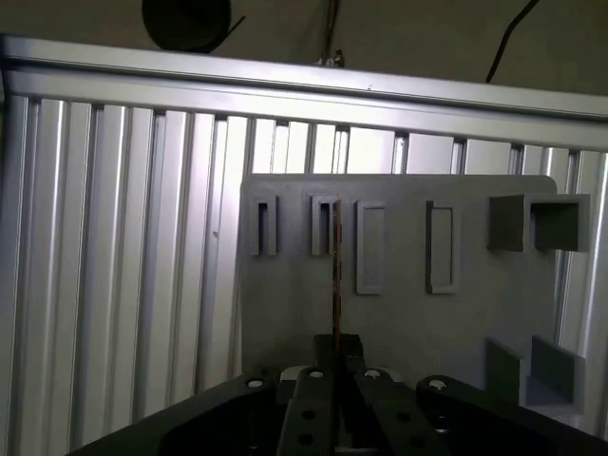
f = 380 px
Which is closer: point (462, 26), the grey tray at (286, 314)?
That's the grey tray at (286, 314).
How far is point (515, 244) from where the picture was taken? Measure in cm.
Approximately 21.4 cm.
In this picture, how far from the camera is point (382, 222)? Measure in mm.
The depth is 234 mm.
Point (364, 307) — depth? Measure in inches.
I'd estimate 9.5 in.
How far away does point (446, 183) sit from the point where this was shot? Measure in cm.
24.0 cm or so.
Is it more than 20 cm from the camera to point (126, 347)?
Yes
